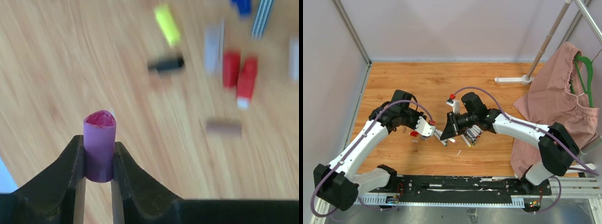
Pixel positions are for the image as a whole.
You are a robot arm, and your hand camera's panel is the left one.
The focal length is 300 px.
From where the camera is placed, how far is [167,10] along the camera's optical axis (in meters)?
0.251

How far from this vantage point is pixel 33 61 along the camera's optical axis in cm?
36.9

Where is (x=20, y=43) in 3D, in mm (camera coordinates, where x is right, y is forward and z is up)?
(-166, 360, 89)

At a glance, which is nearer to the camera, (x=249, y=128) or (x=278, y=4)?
(x=278, y=4)

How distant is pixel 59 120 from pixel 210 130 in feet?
0.707

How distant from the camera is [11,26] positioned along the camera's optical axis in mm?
351

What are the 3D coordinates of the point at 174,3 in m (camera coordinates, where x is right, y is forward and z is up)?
(0.020, 0.248, 0.089)

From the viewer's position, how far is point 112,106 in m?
0.348

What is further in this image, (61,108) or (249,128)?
(61,108)

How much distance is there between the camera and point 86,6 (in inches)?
11.29

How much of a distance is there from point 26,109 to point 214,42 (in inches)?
12.31

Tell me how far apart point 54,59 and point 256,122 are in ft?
0.759

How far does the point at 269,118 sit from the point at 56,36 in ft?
0.761

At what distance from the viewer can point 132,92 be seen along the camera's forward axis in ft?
1.057

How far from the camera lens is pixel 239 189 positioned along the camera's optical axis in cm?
33.0

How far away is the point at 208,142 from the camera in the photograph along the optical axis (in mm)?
313

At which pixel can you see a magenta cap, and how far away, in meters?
(99,134), 0.121 meters

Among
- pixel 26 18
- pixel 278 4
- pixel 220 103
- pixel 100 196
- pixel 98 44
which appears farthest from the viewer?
pixel 100 196
